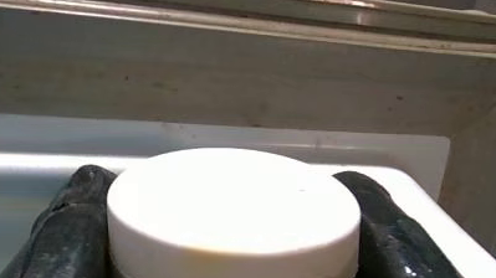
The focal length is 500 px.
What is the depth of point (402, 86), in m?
0.16
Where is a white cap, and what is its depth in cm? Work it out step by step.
Position in the image: (234, 241)
Opposite edges: (112, 260), (357, 260)
Size in pixels = 357 − 112 = 245 px
Physical size ≈ 3.3 cm
Depth = focal length × physical size ÷ size in pixels = 500 × 3.3 ÷ 245 = 6.7 cm
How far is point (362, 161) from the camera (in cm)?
16.9
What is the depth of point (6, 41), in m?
0.12
